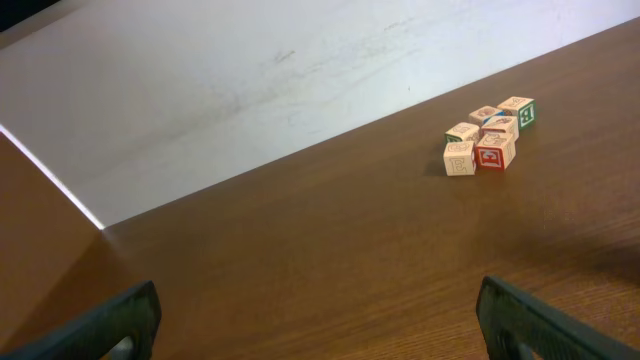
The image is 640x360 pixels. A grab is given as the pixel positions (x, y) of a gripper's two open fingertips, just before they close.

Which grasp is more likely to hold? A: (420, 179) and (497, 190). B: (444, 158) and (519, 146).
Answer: B

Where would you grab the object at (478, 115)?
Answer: [[442, 152], [519, 152]]

